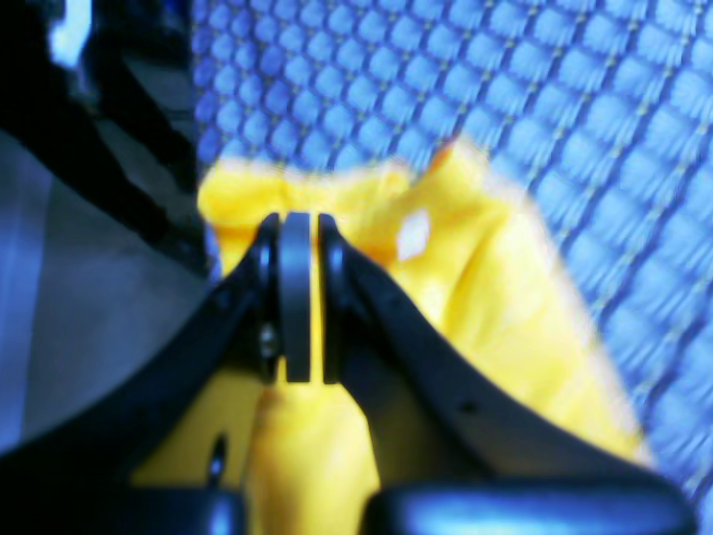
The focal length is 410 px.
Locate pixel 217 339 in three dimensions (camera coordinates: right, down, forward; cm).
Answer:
(-2.5, 1.3, 7.0)

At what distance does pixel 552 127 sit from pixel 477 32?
79 mm

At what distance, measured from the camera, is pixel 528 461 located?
5.1 centimetres

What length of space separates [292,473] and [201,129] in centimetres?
22.9

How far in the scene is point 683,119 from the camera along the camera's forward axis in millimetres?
214

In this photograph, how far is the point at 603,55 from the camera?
0.770 feet

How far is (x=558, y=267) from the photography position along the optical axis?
7.95 inches

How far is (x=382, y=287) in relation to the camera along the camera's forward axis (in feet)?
0.288

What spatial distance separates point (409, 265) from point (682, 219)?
12.2cm

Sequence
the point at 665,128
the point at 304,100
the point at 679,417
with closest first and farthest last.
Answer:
the point at 679,417 → the point at 665,128 → the point at 304,100

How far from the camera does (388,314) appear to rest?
79mm

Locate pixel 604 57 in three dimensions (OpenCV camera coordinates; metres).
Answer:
(0.132, -0.113, 0.234)

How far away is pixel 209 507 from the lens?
0.118ft

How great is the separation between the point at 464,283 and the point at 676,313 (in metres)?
0.086

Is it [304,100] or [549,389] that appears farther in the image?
[304,100]

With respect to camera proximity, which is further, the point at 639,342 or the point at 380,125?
the point at 380,125

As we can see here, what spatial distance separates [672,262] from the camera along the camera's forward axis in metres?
0.193

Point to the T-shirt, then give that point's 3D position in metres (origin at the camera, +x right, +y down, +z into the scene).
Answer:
(489, 312), at (0.060, 0.021, 0.195)
